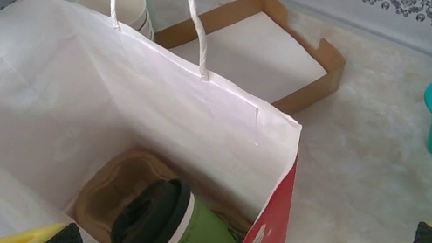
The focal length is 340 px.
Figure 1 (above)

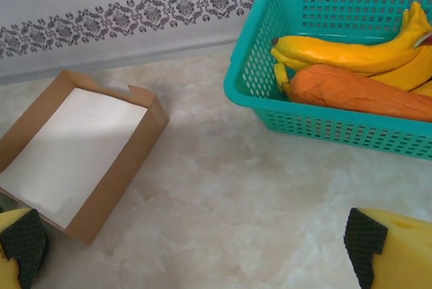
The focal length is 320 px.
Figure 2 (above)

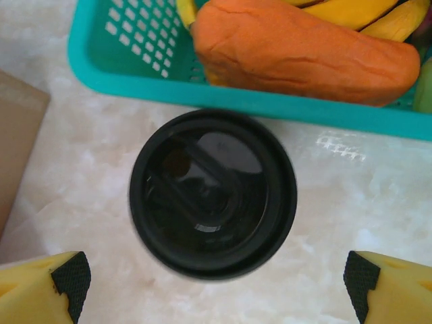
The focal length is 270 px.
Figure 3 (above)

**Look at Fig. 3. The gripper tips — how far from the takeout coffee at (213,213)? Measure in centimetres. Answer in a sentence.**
The takeout coffee at (213,213) is 3.3 cm away.

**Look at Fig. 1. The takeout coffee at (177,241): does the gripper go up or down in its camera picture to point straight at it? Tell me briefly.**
Needs to go down.

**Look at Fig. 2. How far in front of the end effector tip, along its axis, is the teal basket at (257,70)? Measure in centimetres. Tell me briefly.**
32.2 cm along the approach axis.

